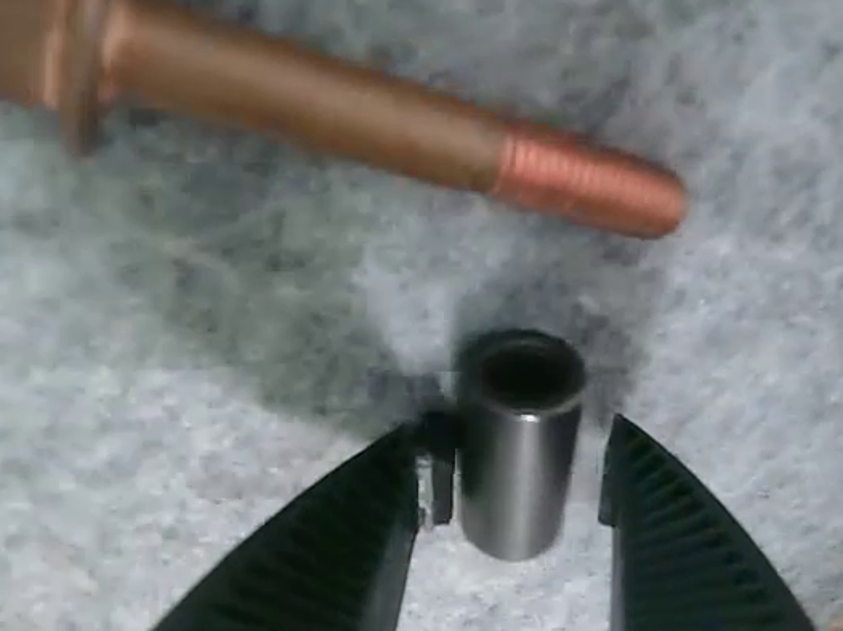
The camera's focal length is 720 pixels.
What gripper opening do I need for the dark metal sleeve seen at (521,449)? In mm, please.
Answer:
about 17 mm
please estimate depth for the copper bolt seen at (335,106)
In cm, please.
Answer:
about 7.6 cm
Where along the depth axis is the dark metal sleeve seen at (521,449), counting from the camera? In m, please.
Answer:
about 0.098 m
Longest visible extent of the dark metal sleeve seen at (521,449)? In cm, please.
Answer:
about 3.6 cm
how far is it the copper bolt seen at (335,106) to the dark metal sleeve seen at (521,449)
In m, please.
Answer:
about 0.050 m
